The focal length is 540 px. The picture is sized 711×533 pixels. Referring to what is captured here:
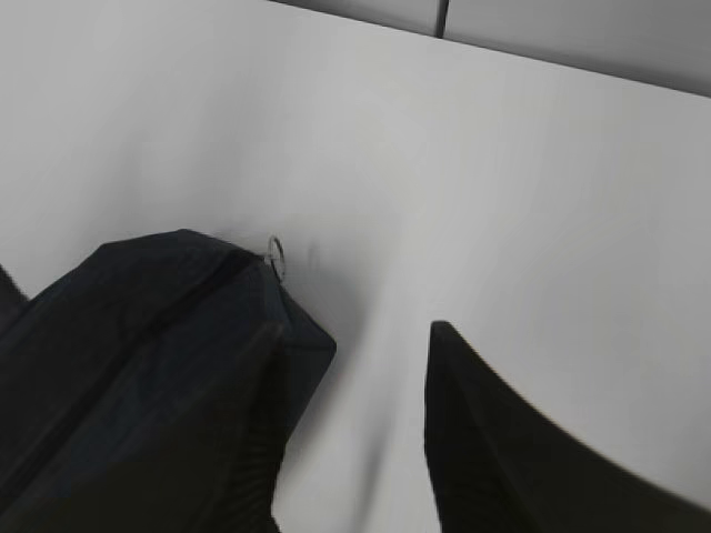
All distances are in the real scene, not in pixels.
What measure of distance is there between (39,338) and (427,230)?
25.3 centimetres

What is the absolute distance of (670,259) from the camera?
1.230ft

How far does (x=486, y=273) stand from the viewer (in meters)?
0.383

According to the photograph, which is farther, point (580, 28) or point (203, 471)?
point (580, 28)

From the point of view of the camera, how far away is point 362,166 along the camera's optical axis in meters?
0.401

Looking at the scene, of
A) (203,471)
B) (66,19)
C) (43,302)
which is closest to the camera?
(203,471)

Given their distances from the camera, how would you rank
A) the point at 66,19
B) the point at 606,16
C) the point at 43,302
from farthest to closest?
the point at 66,19 → the point at 606,16 → the point at 43,302

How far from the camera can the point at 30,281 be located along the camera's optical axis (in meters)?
0.403

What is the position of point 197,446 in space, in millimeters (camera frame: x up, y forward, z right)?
(-27, 73, -21)

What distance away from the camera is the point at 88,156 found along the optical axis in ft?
1.369

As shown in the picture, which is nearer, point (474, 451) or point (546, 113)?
point (474, 451)

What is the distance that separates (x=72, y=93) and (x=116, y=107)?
0.120ft

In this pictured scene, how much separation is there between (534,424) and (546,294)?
1.038 feet

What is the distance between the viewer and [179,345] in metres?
0.239

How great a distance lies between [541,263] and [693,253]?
0.331 feet

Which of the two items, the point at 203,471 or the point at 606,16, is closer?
the point at 203,471

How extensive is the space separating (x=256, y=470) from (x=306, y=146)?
0.340 metres

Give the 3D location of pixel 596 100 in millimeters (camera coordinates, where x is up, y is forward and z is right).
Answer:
(105, 395, 171)

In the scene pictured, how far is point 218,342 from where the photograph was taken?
24.1cm

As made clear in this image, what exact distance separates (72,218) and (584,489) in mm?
424

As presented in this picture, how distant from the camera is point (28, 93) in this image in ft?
1.400

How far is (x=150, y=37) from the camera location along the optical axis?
0.427 metres

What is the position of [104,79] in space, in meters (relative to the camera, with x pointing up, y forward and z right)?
(0.129, 0.425, -0.196)
